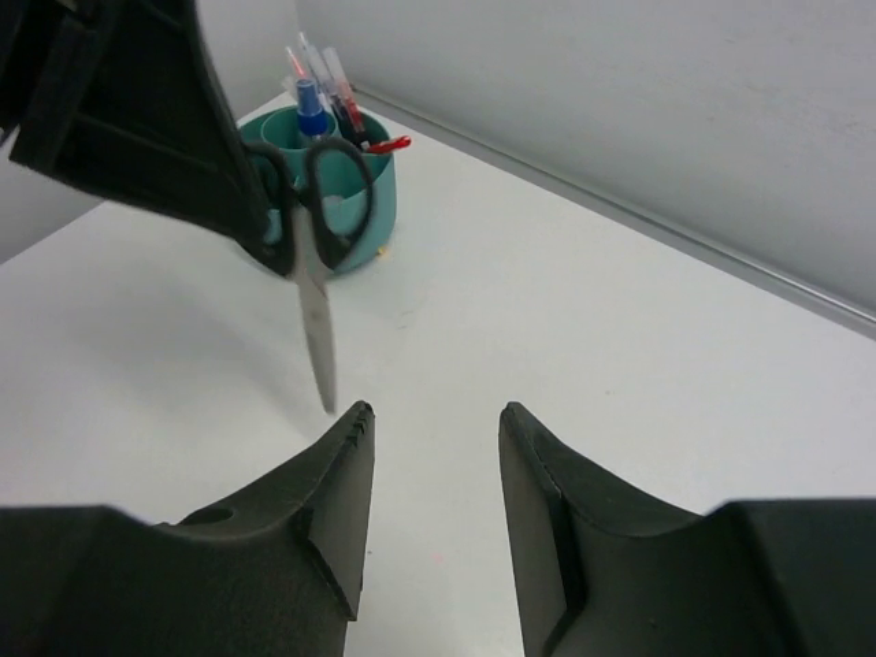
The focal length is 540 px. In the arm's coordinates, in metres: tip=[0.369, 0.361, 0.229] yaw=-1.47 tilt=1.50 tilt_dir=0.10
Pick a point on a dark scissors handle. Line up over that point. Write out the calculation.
Dark scissors handle: pixel (333, 247)
Spot straight below the gripper: (444, 602)
Gap right in the image ≈ -0.046 m
Gap up in the image ≈ 0.103 m
Image right, in the arm's axes = (cos(yaw), sin(yaw)) = (cos(-1.47), sin(-1.47)) = (0.101, -0.995)
Image up, in the arm's axes = (-sin(yaw), cos(yaw)) = (0.995, 0.101)
Move = gap right × image right + gap up × image up = -0.046 × (0.101, -0.995) + 0.103 × (0.995, 0.101) = (0.098, 0.056) m
New position = tip + move = (0.369, 0.361) + (0.098, 0.056) = (0.467, 0.417) m
Distance to move = √(0.098² + 0.056²) = 0.113 m
Lined up to begin with (within 0.02 m)? 0.113 ≥ 0.02, so no
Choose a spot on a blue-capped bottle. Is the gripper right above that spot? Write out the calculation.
Blue-capped bottle: pixel (311, 115)
Spot straight below the gripper: (444, 602)
Gap right in the image ≈ -0.099 m
Gap up in the image ≈ 0.322 m
Image right, in the arm's axes = (cos(yaw), sin(yaw)) = (cos(-1.47), sin(-1.47)) = (0.101, -0.995)
Image up, in the arm's axes = (-sin(yaw), cos(yaw)) = (0.995, 0.101)
Move = gap right × image right + gap up × image up = -0.099 × (0.101, -0.995) + 0.322 × (0.995, 0.101) = (0.310, 0.131) m
New position = tip + move = (0.369, 0.361) + (0.310, 0.131) = (0.679, 0.492) m
Distance to move = √(0.310² + 0.131²) = 0.337 m
Lined up (within 0.02 m)? 0.337 ≥ 0.02, so no
